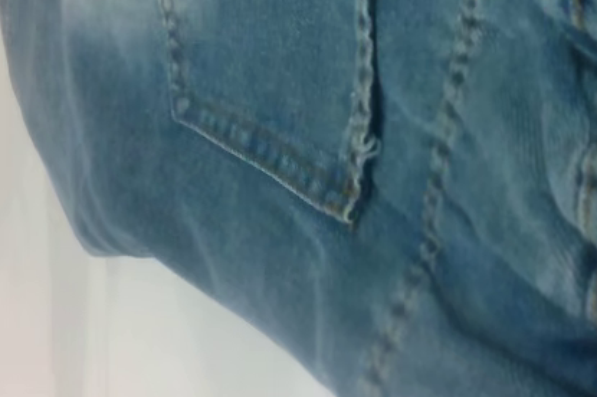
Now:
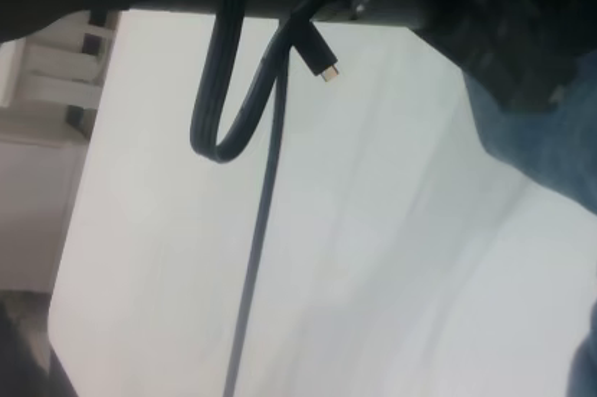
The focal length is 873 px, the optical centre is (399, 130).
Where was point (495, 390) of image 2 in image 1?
out of view
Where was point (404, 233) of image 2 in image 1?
[109, 387]
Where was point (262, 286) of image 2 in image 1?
out of view
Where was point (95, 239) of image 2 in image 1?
out of view
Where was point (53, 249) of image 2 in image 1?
out of view
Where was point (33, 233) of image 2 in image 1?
out of view
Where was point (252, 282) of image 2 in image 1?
out of view
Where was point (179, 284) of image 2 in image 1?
out of view
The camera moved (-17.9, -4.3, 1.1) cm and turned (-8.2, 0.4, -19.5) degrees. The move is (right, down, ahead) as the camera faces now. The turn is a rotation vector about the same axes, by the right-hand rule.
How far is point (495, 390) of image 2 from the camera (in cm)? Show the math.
Match in image 1: out of view, so can't triangulate
Depth ≈ 39.0 cm
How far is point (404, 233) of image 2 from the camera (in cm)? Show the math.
Match in image 1: (109, 387)
Lens distortion: small
Without the rotation = (109, 387) rotated by (8.2, -0.4, 19.5) degrees = (62, 150)
Disparity in x = 62 - 404 = -342 px
Pixels from centre = 62 - 399 = -337 px
Depth = (focal length * move right - pixels from centre * move ahead) / disparity = (873 * (-17.9) - (-337) * 1.1) / (-342) = (-15626.7 - (-370.7)) / (-342) = -15256 / (-342) = 44.6 cm
